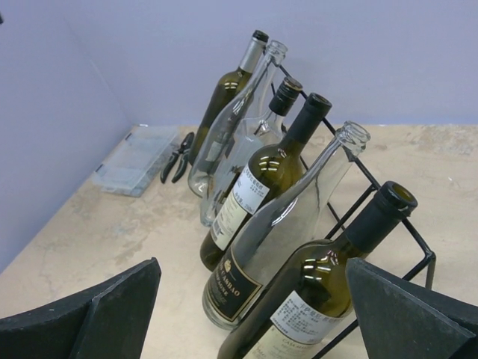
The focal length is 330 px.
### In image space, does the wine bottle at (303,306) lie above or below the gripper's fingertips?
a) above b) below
b

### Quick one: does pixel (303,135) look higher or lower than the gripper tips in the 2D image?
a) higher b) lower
a

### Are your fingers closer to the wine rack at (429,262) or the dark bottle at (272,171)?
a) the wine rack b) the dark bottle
a

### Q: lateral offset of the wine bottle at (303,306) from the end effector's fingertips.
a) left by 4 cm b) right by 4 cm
b

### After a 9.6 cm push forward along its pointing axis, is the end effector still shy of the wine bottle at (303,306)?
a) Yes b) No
b

